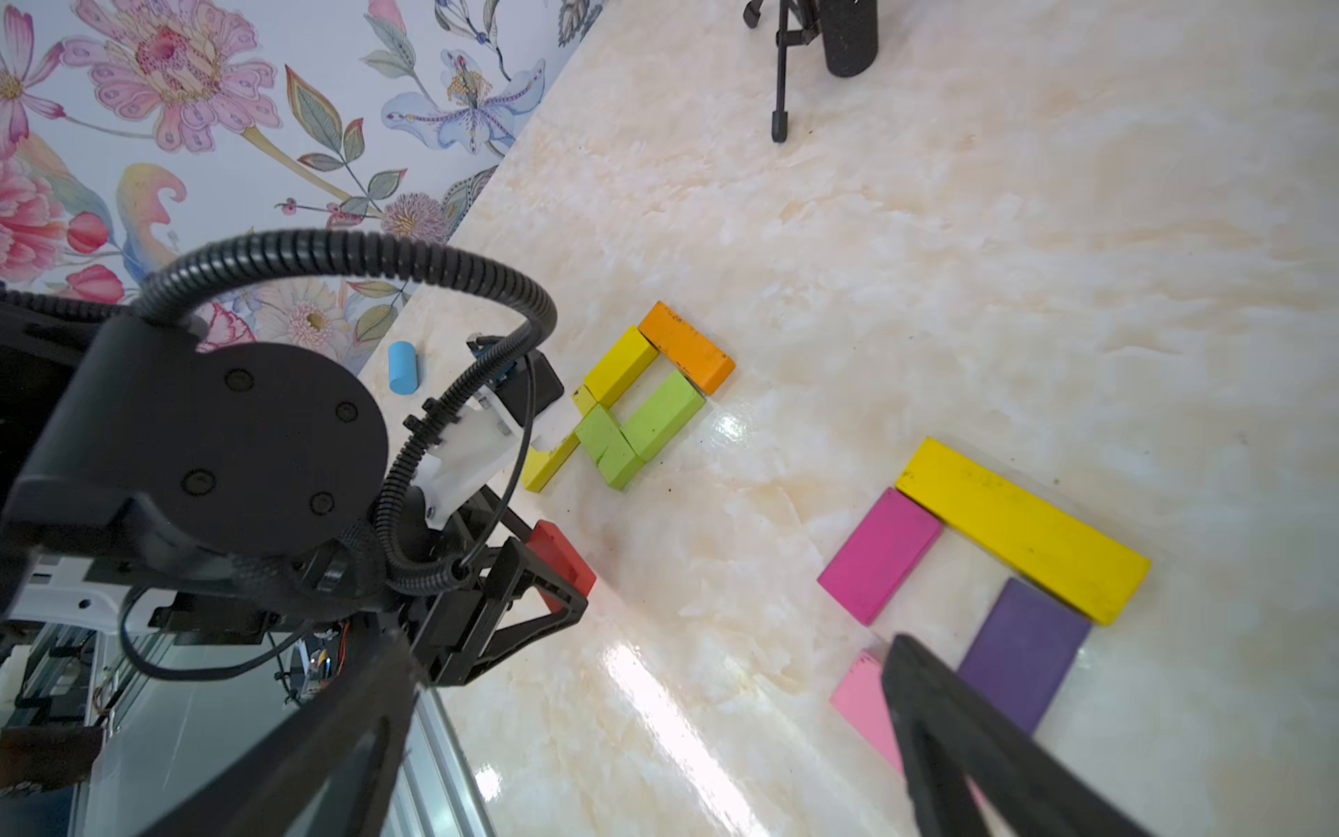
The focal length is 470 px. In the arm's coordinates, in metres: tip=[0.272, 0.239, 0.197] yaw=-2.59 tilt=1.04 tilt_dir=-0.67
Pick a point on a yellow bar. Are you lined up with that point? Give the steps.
Yellow bar: at (1022, 529)
Going straight down, the gripper lands at: (842, 672)
Error right in the picture ≈ 0.090 m
Error up in the picture ≈ 0.054 m
Picture right, in the arm's axes = (cos(yaw), sin(yaw)) = (cos(-2.59), sin(-2.59)) = (-0.852, -0.524)
Picture up, in the arm's axes = (-sin(yaw), cos(yaw)) = (0.524, -0.852)
Move = error right * picture right + error up * picture up = 0.090 * (-0.852, -0.524) + 0.054 * (0.524, -0.852) = (-0.048, -0.093) m
Goal = tip + move = (0.272, 0.239) + (-0.048, -0.093) = (0.224, 0.146) m
Distance to move = sqrt((-0.048)^2 + (-0.093)^2) = 0.105 m
Lined up (within 0.02 m)? 0.105 >= 0.02, so no
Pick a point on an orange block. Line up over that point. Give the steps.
Orange block: at (685, 345)
Going straight down, the gripper lands at: (842, 672)
Error right in the picture ≈ -0.075 m
Error up in the picture ≈ 0.201 m
Picture right, in the arm's axes = (cos(yaw), sin(yaw)) = (cos(-2.59), sin(-2.59)) = (-0.852, -0.524)
Picture up, in the arm's axes = (-sin(yaw), cos(yaw)) = (0.524, -0.852)
Move = error right * picture right + error up * picture up = -0.075 * (-0.852, -0.524) + 0.201 * (0.524, -0.852) = (0.169, -0.132) m
Goal = tip + move = (0.272, 0.239) + (0.169, -0.132) = (0.441, 0.107) m
Distance to move = sqrt(0.169^2 + (-0.132)^2) = 0.214 m
Lined up before moving (within 0.02 m)? 0.214 >= 0.02, so no
